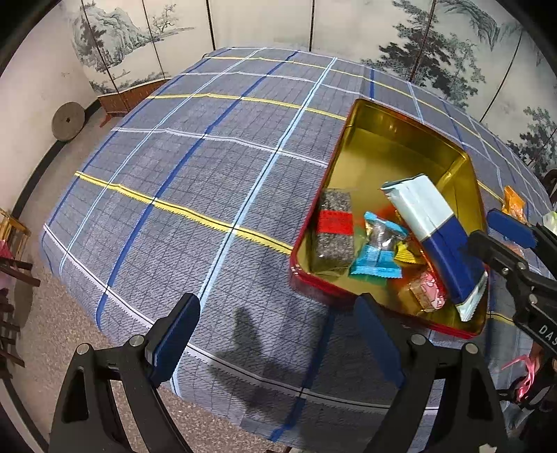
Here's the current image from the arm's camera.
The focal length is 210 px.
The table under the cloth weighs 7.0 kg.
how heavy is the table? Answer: 7.0 kg
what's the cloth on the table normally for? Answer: covering and protecting the tabletop
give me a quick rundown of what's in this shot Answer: An open container holding a few small packets sits on a cloth-covered table, with black gripper fingers at the edge of the frame.
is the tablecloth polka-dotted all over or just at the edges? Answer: It isn't polka-dotted, it has a plaid pattern of crossing lines.
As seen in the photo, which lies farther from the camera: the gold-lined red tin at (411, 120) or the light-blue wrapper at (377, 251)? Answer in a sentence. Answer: Between the gold-lined red tin at (411, 120) and the light-blue wrapper at (377, 251), the object deeper in the scene is the gold-lined red tin.
